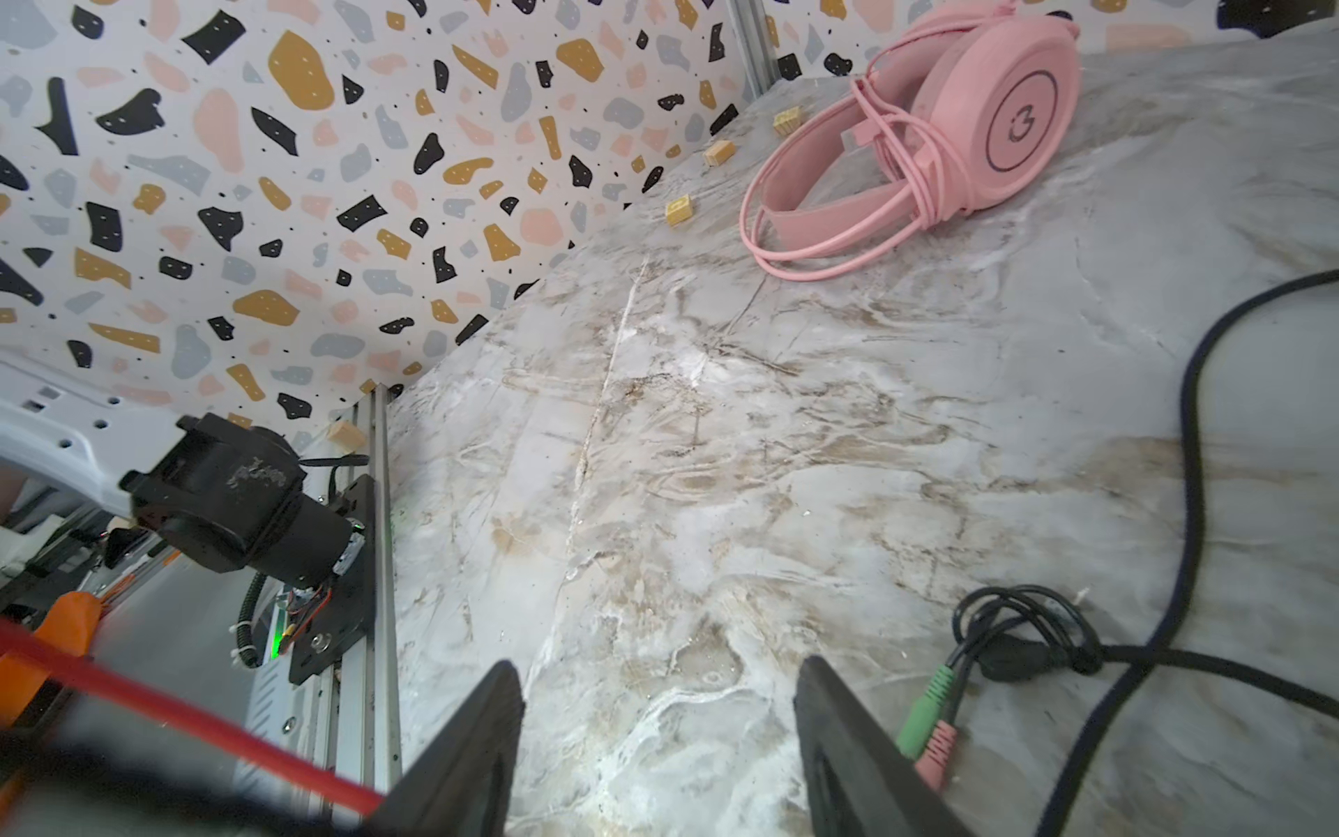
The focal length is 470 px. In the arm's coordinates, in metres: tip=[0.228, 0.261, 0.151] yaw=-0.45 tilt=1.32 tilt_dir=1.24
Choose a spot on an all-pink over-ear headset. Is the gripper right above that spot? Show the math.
All-pink over-ear headset: pixel (987, 68)
Going straight down, the gripper lands at: (809, 812)
Offset right in the picture ≈ 0.201 m
Offset up in the picture ≈ 0.290 m
Picture right, in the arm's axes = (cos(yaw), sin(yaw)) = (cos(-0.45), sin(-0.45)) = (0.900, -0.435)
Picture up, in the arm's axes = (-sin(yaw), cos(yaw)) = (0.435, 0.900)
Move = offset right · picture right + offset up · picture up = 0.201 · (0.900, -0.435) + 0.290 · (0.435, 0.900) = (0.307, 0.174) m
Goal = tip + move = (0.228, 0.261) + (0.307, 0.174) = (0.535, 0.435) m
Distance to move = √(0.307² + 0.174²) = 0.353 m
Lined up (within 0.02 m)? 0.353 ≥ 0.02, so no
